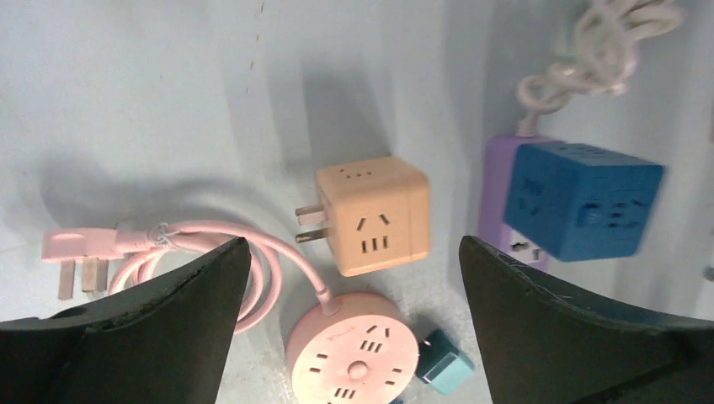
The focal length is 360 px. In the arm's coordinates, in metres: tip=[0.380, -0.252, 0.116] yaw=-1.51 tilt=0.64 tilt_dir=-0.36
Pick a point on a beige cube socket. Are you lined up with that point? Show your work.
Beige cube socket: at (373, 209)
Where the gripper would land if lowered straight down: (325, 205)
Error right in the image ~ 0.025 m
Error up in the image ~ -0.003 m
Image right, in the arm's axes = (cos(yaw), sin(yaw)) = (cos(-1.51), sin(-1.51)) = (0.061, -0.998)
Image up, in the arm's axes = (-sin(yaw), cos(yaw)) = (0.998, 0.061)
Move = error right * image right + error up * image up = 0.025 * (0.061, -0.998) + (-0.003) * (0.998, 0.061) = (-0.001, -0.025) m
Goal = tip + move = (0.380, -0.252) + (-0.001, -0.025) = (0.379, -0.277) m
Length of the move = sqrt((-0.001)**2 + (-0.025)**2) = 0.025 m
Lined up (within 0.02 m)? 0.025 >= 0.02, so no
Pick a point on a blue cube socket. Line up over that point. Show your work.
Blue cube socket: at (583, 187)
Where the gripper would land if lowered straight down: (325, 205)
Error right in the image ~ 0.134 m
Error up in the image ~ 0.011 m
Image right, in the arm's axes = (cos(yaw), sin(yaw)) = (cos(-1.51), sin(-1.51)) = (0.061, -0.998)
Image up, in the arm's axes = (-sin(yaw), cos(yaw)) = (0.998, 0.061)
Move = error right * image right + error up * image up = 0.134 * (0.061, -0.998) + 0.011 * (0.998, 0.061) = (0.019, -0.133) m
Goal = tip + move = (0.380, -0.252) + (0.019, -0.133) = (0.399, -0.385) m
Length of the move = sqrt(0.019**2 + (-0.133)**2) = 0.134 m
Already lined up (within 0.02 m)? 0.134 >= 0.02, so no
